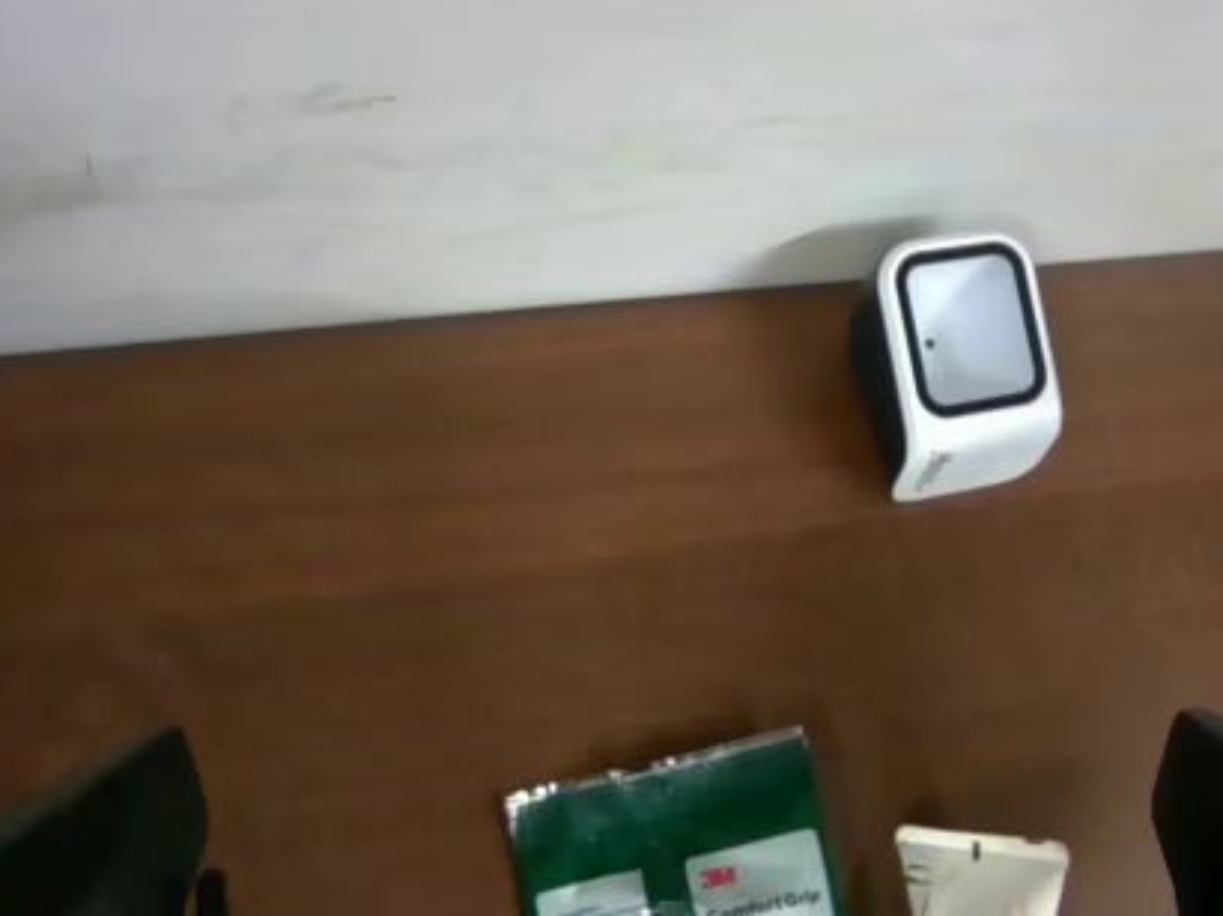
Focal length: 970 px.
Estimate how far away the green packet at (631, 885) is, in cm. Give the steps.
Actual size ≈ 14.1 cm
Edges: (523, 908), (829, 844)
Size in the image = √((829 - 523)² + (908 - 844)²) = 313 px
Depth = focal length · actual size / size in the image = 970 · 14.1 / 313 = 43.7 cm
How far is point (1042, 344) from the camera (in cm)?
50.7
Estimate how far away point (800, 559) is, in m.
0.519
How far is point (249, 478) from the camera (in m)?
0.498
